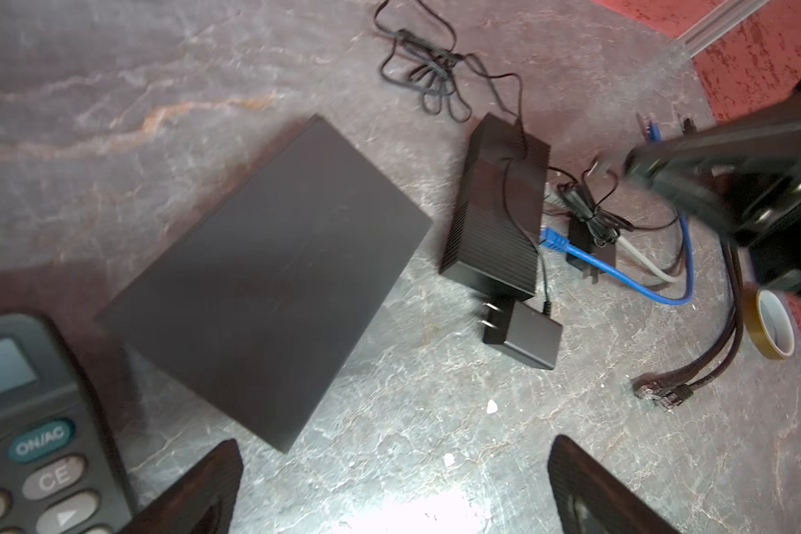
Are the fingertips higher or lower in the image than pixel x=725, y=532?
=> higher
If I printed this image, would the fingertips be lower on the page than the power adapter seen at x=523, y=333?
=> yes
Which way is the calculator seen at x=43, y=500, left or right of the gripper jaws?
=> left
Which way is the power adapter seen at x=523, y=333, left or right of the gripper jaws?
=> right
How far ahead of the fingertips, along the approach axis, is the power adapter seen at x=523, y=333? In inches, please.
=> 4.9
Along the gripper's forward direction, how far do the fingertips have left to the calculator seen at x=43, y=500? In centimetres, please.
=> 1.0
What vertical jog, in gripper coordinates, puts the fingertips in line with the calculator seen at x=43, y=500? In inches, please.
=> 1.4 down
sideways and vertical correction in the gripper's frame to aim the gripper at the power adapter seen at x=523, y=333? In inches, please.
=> 3.8 to the right, 1.9 down
